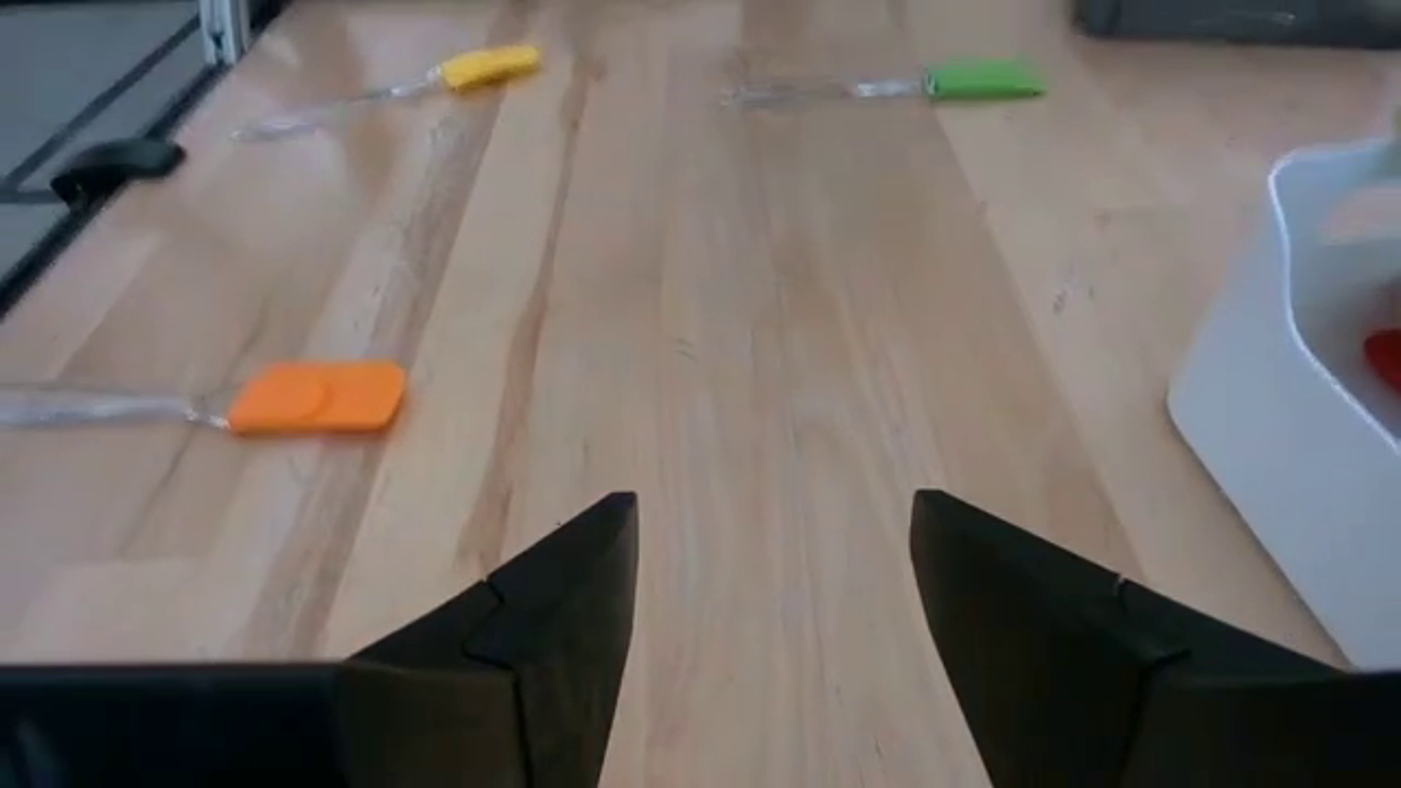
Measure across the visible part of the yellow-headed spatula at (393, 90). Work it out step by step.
Physical size ~ 17.5 cm
Opposite edges: (234, 132), (539, 53)
Size in the image = sqrt((539 - 234)**2 + (132 - 53)**2) = 315 px
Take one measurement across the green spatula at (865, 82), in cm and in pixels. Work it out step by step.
Physical size ~ 15.6 cm
Opposite edges: (749, 86), (1038, 78)
Size in the image = sqrt((1038 - 749)**2 + (86 - 78)**2) = 289 px
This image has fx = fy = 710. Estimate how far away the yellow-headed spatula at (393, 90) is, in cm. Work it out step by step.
Depth = focal length * physical size / size in the image = 710 * 17.5 / 315 = 39.4 cm
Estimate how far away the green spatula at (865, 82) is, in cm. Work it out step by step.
Depth = focal length * physical size / size in the image = 710 * 15.6 / 289 = 38.3 cm
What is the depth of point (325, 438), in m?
0.25
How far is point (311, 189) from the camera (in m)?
0.35
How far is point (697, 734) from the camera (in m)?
0.18
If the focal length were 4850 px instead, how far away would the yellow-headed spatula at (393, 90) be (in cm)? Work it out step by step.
Depth = focal length * physical size / size in the image = 4850 * 17.5 / 315 = 269.4 cm
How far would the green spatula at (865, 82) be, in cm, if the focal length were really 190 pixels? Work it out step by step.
Depth = focal length * physical size / size in the image = 190 * 15.6 / 289 = 10.3 cm
